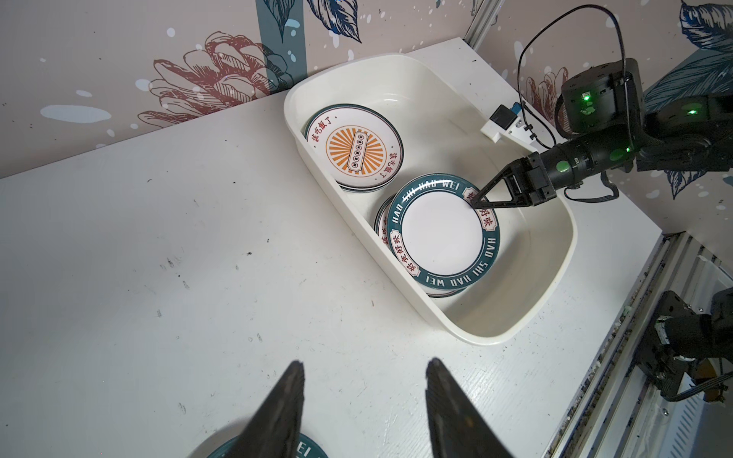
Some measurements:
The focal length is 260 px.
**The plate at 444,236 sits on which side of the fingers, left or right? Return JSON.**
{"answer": "right"}

